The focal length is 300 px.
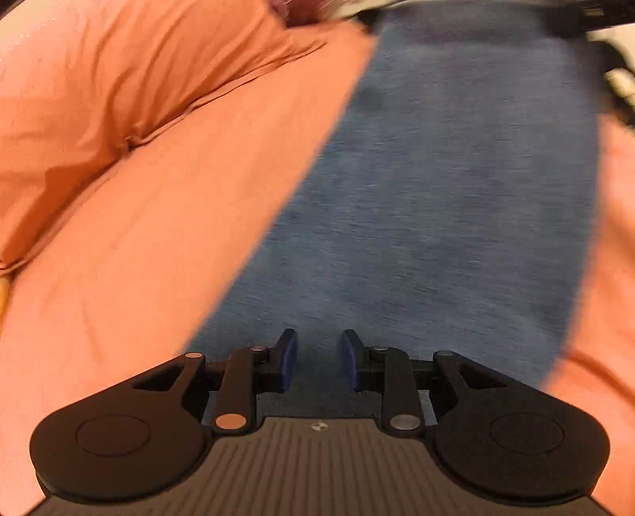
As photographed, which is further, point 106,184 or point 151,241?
point 106,184

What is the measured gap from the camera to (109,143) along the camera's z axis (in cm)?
31.6

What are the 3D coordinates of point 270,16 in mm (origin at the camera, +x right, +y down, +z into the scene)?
(-79, -465, 406)

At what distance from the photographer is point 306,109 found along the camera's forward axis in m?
0.321

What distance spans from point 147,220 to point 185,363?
231 mm

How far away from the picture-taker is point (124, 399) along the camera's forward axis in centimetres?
6.2

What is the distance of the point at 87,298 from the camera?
0.226 m

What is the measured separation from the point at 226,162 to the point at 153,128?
0.189 m

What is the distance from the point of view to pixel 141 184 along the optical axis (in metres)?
0.295

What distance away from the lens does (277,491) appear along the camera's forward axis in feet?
0.142

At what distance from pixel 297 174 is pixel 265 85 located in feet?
0.742

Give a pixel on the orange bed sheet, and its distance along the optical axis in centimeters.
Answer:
(179, 238), 24.4 centimeters

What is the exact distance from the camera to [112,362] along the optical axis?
194mm

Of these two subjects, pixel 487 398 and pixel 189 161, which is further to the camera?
pixel 189 161

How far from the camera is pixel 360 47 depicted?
425mm

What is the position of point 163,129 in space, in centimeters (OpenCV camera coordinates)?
(-21.5, -19.4, 35.3)

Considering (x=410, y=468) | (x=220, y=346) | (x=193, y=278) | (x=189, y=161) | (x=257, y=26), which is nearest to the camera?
(x=410, y=468)

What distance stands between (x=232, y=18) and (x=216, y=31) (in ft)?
0.155
